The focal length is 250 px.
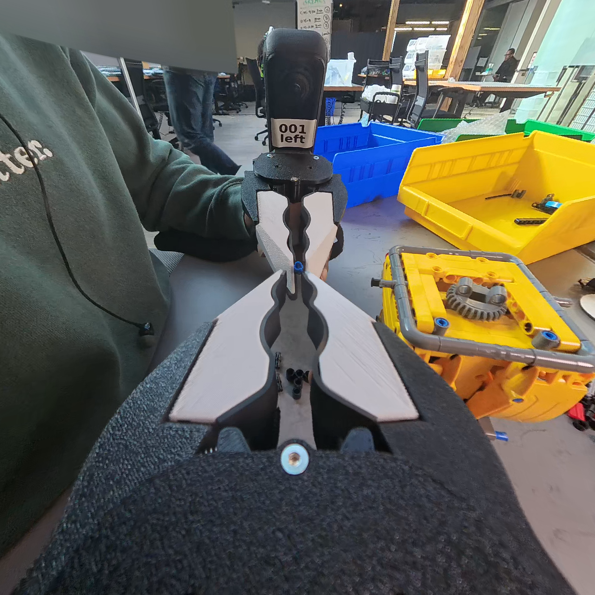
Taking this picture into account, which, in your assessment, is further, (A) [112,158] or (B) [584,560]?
(A) [112,158]

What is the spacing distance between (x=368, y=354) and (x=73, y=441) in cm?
21.0

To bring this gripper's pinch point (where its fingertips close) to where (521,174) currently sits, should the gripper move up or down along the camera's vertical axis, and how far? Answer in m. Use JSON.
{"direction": "up", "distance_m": 0.225}

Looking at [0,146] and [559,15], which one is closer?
[0,146]

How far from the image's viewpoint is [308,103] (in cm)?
19.7

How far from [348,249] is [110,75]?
3.08 meters

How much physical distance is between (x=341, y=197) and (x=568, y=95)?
245.40 inches

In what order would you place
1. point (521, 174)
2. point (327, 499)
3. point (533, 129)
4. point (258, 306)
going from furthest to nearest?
point (533, 129)
point (521, 174)
point (258, 306)
point (327, 499)

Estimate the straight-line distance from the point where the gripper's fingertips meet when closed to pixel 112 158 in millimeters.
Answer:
233

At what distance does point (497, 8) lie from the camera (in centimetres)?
479.8

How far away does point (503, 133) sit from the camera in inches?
19.54

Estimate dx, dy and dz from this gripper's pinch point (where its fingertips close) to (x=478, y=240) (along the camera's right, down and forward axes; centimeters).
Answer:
(23.3, -5.9, 16.9)

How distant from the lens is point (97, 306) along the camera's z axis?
0.19m

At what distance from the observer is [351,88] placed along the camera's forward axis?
7.439 ft

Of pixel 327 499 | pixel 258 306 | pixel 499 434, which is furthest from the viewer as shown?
pixel 499 434

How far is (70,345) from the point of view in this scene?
16.2cm

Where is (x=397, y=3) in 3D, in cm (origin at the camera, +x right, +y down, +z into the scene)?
(190.7, -559.2, 474.9)

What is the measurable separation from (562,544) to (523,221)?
438 millimetres

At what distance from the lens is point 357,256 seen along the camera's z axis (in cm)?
36.0

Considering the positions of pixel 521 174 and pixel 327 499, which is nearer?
pixel 327 499

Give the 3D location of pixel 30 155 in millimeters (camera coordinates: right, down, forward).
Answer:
(-173, -92, 162)

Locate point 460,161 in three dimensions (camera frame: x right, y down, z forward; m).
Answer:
(0.278, -0.233, 0.426)

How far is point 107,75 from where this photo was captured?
6.995 feet

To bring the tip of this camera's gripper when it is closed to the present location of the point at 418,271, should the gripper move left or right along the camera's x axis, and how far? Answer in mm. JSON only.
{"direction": "right", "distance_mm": 77}

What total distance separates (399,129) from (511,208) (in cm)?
29.0

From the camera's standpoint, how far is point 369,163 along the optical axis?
0.43m

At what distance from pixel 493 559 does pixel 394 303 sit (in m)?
0.12
